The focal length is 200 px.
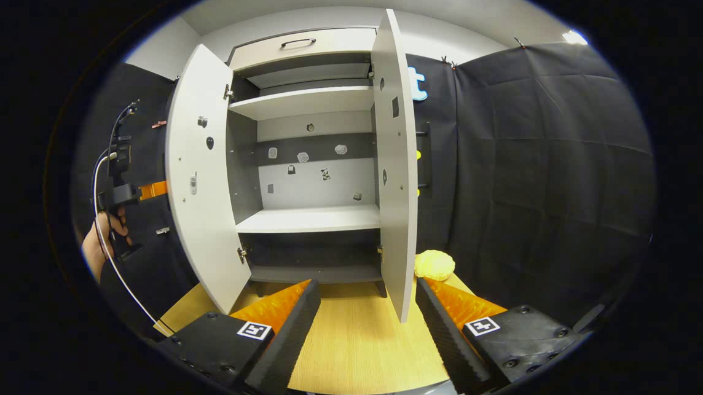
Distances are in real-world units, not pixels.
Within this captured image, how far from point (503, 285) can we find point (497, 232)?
0.381 meters

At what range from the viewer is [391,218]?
41.2 centimetres

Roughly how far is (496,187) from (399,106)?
3.051 ft

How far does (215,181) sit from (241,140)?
22.8cm

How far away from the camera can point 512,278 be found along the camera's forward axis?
0.730m

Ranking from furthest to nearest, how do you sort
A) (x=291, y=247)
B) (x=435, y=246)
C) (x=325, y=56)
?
(x=435, y=246), (x=291, y=247), (x=325, y=56)

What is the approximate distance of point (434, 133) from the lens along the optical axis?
98.0 centimetres

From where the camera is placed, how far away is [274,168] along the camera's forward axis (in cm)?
79.5

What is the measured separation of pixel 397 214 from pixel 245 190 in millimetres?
595

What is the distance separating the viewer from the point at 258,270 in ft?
2.173

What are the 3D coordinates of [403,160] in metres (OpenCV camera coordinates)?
(0.080, -0.065, 0.293)

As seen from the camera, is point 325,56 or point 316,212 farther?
point 316,212

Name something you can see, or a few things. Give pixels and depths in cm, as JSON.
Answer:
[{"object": "desk", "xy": [357, 336], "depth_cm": 43.5}, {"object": "shoe cabinet", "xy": [306, 152], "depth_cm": 79.3}]

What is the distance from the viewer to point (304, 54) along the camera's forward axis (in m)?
0.437

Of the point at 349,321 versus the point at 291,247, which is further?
the point at 291,247

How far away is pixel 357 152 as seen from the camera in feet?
2.637

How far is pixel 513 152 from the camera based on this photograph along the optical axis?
28.62 inches

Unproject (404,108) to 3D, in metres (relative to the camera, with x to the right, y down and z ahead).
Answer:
(0.076, -0.148, 0.253)
